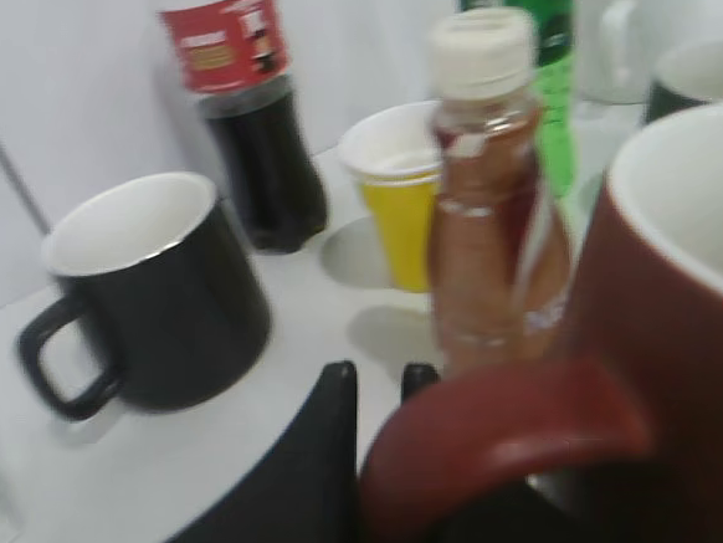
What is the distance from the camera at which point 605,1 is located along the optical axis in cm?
41.7

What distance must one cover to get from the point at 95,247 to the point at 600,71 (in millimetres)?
348

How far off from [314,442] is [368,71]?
446mm

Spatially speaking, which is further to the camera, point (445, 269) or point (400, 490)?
point (445, 269)

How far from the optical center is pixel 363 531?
0.255 feet

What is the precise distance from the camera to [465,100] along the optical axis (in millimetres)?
184

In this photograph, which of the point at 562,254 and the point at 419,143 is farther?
the point at 419,143

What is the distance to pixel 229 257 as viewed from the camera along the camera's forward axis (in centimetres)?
29.2

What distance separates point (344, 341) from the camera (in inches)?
12.54

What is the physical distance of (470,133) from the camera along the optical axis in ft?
0.62

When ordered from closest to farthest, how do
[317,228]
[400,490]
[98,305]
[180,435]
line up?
[400,490] → [98,305] → [180,435] → [317,228]

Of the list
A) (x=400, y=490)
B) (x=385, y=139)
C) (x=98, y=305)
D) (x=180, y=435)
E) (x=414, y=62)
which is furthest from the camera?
(x=414, y=62)

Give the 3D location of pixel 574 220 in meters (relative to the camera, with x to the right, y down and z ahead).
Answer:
(0.125, -0.030, 0.357)

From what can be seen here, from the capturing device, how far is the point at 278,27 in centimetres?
32.8

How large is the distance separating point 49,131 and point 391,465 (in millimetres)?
387

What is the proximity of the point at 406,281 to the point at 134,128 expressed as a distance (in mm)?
219

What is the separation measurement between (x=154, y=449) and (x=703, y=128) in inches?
10.47

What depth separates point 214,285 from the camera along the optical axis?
28.4 cm

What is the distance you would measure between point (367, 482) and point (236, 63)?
281 millimetres

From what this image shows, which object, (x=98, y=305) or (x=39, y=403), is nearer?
(x=98, y=305)

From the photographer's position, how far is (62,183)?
402mm

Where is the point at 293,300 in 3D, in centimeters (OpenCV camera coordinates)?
(-3.9, 1.6, 35.4)

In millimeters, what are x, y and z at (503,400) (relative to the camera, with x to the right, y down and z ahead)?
(16, 15, 71)
